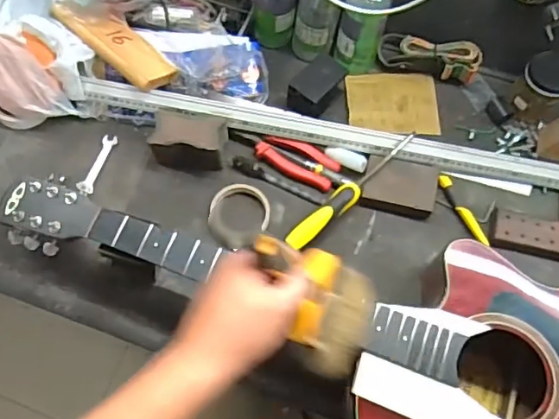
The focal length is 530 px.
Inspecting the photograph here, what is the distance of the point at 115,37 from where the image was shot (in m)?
0.785

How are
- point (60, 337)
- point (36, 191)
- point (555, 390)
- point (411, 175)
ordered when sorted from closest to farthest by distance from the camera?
point (555, 390) → point (36, 191) → point (411, 175) → point (60, 337)

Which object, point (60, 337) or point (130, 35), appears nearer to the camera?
point (130, 35)

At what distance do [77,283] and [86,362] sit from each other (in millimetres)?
830

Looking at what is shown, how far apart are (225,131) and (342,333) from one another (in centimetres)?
35.5

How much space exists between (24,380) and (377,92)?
1.217m

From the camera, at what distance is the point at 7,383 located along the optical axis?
4.718 feet

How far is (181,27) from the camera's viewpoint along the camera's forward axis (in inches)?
33.12

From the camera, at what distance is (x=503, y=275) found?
0.659 m

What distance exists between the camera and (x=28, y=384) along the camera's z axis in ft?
4.655

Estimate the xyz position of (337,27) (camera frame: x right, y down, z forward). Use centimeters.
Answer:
(8.8, -28.0, 82.1)

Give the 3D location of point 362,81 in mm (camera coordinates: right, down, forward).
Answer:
(134, -208, 873)

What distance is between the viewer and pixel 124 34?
804mm

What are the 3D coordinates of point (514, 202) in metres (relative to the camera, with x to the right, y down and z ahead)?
(0.339, -0.010, 0.792)

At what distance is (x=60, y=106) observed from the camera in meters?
0.785

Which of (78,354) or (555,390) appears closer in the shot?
(555,390)

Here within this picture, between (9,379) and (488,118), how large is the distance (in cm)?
137.5

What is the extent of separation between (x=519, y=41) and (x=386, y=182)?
0.283 meters

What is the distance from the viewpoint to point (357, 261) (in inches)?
30.02

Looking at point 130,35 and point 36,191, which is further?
point 130,35

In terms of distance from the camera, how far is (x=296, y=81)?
2.633ft

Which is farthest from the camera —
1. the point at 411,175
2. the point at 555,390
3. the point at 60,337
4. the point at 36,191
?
the point at 60,337

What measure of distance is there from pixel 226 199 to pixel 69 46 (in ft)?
1.038
